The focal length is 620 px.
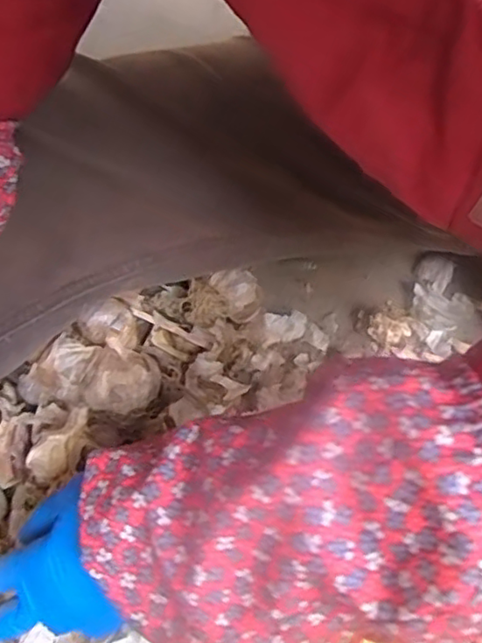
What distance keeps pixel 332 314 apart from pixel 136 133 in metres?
0.216

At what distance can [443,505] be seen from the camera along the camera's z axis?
0.750ft

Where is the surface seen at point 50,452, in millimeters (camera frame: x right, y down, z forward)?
(-129, 89, 425)

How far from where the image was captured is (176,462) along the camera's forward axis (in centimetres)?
31.1

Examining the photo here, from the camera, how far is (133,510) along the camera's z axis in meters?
0.303

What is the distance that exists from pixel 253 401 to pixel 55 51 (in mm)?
284

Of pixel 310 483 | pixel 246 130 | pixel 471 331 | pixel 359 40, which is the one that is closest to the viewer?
pixel 359 40

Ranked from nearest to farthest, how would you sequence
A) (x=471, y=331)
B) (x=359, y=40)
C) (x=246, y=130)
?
(x=359, y=40), (x=246, y=130), (x=471, y=331)

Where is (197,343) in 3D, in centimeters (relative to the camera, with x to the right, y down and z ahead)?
(-3.4, 1.7, 48.5)

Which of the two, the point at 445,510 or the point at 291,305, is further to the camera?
the point at 291,305

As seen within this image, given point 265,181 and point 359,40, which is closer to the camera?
point 359,40

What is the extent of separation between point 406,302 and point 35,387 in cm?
29.6

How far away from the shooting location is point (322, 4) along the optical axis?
0.554 feet

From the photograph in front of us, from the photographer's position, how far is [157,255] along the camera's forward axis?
1.379ft

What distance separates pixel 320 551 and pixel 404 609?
3.8 cm

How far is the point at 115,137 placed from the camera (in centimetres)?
37.7

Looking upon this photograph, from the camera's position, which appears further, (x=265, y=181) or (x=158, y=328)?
(x=158, y=328)

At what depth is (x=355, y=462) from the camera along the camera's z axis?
9.95 inches

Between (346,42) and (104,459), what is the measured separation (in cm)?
24.5

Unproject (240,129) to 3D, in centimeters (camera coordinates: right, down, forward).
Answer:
(-0.1, -13.0, 41.7)

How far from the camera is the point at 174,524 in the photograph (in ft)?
0.969

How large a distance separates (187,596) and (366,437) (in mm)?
110

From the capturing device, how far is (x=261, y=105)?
419 millimetres
